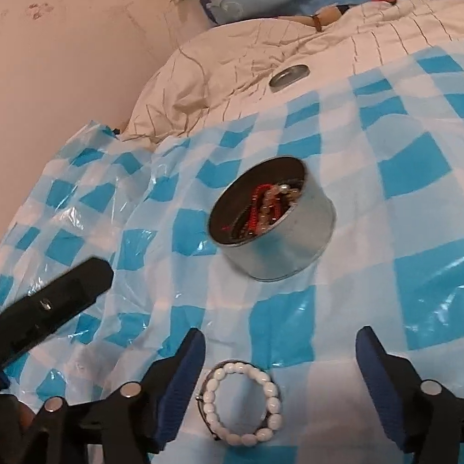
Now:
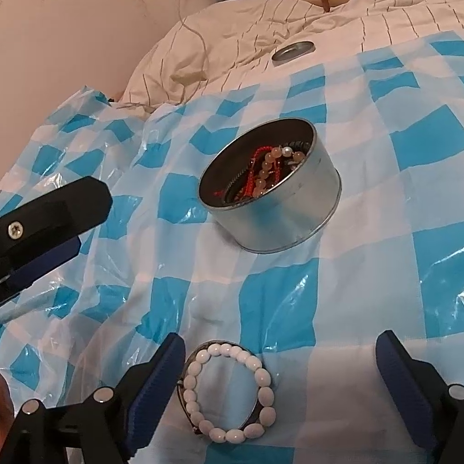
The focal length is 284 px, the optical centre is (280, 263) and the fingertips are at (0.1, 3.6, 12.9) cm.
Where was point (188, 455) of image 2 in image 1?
[209, 458]
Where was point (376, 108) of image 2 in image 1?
[365, 137]
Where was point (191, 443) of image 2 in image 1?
[212, 447]
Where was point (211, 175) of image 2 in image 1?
[218, 212]
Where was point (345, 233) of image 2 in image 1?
[338, 261]
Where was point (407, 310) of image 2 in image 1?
[390, 327]
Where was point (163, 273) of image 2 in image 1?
[180, 302]
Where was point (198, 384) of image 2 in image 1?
[216, 398]
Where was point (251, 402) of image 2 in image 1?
[261, 411]
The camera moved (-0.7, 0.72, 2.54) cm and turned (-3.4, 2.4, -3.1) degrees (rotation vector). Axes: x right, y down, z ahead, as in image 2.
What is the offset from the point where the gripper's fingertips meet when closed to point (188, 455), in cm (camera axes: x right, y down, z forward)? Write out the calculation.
Match in image 1: (209, 458)
Lens distortion: too large to triangulate
Depth by eye ≈ 12.3 cm
Right of the camera ≈ -5.1 cm
Down from the camera ≈ 10.5 cm
From the fingertips = (right, down, depth) − fingertips = (-5.1, 10.5, 12.3) − (0.1, 3.6, 12.9) = (-5.2, 6.9, -0.6) cm
Between the fingers? no
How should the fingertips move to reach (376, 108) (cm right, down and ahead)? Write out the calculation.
Match in image 1: (365, 137)
Lens distortion: too large to triangulate
Depth by eye ≈ 21.9 cm
Right of the camera ≈ 8.6 cm
Down from the camera ≈ -13.9 cm
From the fingertips = (right, down, depth) − fingertips = (8.6, -13.9, 21.9) − (0.1, 3.6, 12.9) = (8.5, -17.5, 9.0) cm
Between the fingers? no
